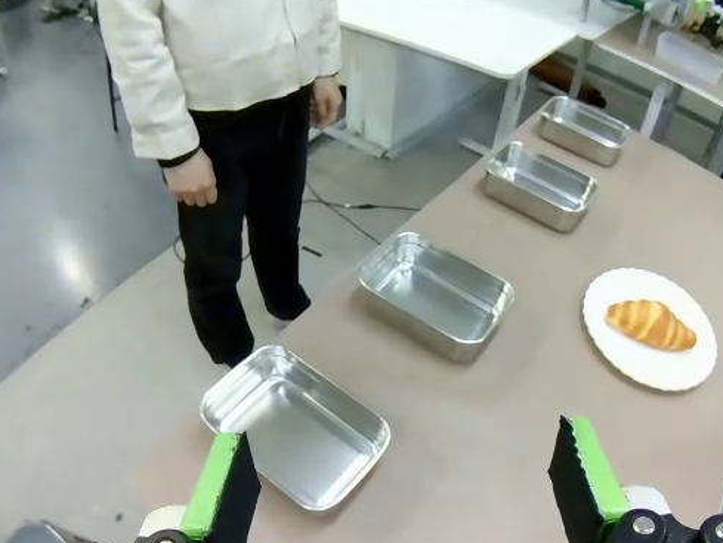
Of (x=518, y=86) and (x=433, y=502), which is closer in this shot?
(x=433, y=502)

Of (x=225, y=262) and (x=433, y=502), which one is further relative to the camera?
(x=225, y=262)

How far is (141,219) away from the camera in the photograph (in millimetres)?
2129

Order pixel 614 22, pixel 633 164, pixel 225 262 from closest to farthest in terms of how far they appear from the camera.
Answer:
1. pixel 633 164
2. pixel 225 262
3. pixel 614 22

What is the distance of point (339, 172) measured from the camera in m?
2.397

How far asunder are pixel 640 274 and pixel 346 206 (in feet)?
5.147

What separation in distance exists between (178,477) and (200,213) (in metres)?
0.702

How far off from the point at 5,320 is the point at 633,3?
2.633 m

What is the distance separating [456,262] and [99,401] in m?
1.342

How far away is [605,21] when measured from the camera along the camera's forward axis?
1.753 m

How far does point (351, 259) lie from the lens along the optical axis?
2.023 metres

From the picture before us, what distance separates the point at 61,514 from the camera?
1270 millimetres

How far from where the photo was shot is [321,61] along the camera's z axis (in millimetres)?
1020

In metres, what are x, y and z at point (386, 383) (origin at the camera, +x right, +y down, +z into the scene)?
(0.030, 0.134, 0.630)

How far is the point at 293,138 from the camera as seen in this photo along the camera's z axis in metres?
1.190

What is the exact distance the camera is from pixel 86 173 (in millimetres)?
2357

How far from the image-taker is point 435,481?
546mm

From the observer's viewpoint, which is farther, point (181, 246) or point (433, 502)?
point (181, 246)

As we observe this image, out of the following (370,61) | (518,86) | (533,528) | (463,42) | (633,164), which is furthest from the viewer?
(370,61)

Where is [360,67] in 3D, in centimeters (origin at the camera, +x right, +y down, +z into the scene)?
(-0.7, -91.0, 227.7)

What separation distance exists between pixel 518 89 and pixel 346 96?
1.036m

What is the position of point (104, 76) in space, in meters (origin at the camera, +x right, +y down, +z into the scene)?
(-1.688, -1.301, 3.101)

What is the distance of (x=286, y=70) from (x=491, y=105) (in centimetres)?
227.2
